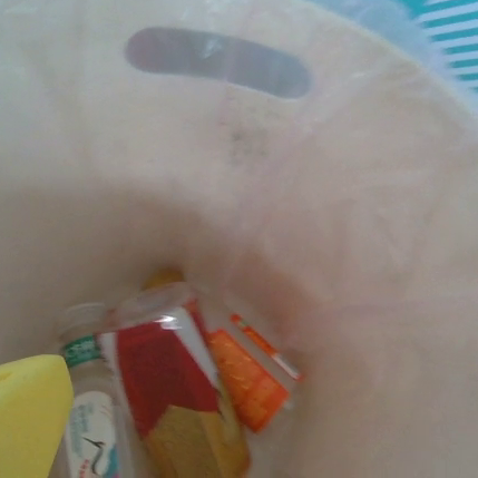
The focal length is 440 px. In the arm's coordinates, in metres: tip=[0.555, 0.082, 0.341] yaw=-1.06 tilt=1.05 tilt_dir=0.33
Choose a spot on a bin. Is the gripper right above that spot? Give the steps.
Bin: pixel (378, 221)
Spot straight below the gripper: (180, 451)
Gap right in the image ≈ 0.081 m
Gap up in the image ≈ 0.105 m
Image right, in the arm's axes = (cos(yaw), sin(yaw)) = (cos(-1.06), sin(-1.06)) = (0.489, -0.872)
Image up, in the arm's axes = (-sin(yaw), cos(yaw)) = (0.872, 0.489)
Move = gap right · image right + gap up · image up = 0.081 · (0.489, -0.872) + 0.105 · (0.872, 0.489) = (0.131, -0.019) m
New position = tip + move = (0.555, 0.082) + (0.131, -0.019) = (0.686, 0.063) m
Distance to move = √(0.131² + (-0.019)²) = 0.132 m
Lined up (within 0.02 m)? 0.132 ≥ 0.02, so no
